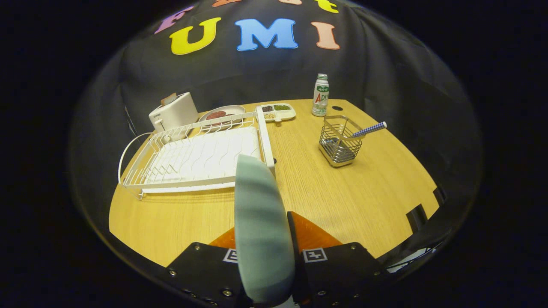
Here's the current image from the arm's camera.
Depth comparison between the spot @ (277, 112) and the spot @ (174, 112): which is farther? -> spot @ (277, 112)
How far back from the lens is the bottle @ (320, 95) in m? -> 0.428
Next, the distance between the spot @ (174, 112) and the wooden table @ (351, 201). Give it in m. -> 0.564
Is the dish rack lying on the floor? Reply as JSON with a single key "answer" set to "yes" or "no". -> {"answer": "no"}
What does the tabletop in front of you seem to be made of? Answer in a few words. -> Light-coloured wood
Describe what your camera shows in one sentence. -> A wide-angle view shows a light wooden table holding a white dish rack, a small bottle and a mesh holder with a pen-like object in it, with colourful letters on a dark backdrop behind and parts of a gripper in the foreground.
Give the 3D distance separating the dish rack @ (197, 158) and point (346, 198). Give it in m. -> 0.371
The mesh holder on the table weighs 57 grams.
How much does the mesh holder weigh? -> The mesh holder weighs 57 grams.
